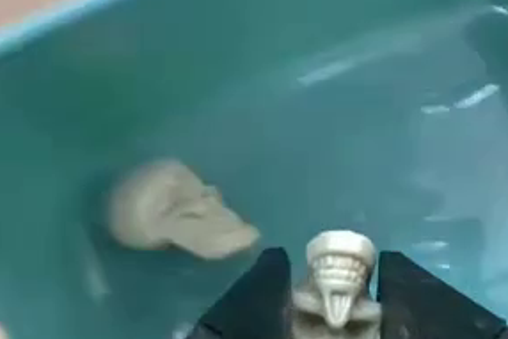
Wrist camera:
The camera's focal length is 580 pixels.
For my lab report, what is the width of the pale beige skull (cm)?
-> 1.8 centimetres
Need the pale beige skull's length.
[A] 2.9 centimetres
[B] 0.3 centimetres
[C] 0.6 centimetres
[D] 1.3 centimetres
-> A
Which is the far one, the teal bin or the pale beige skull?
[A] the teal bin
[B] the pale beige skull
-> B
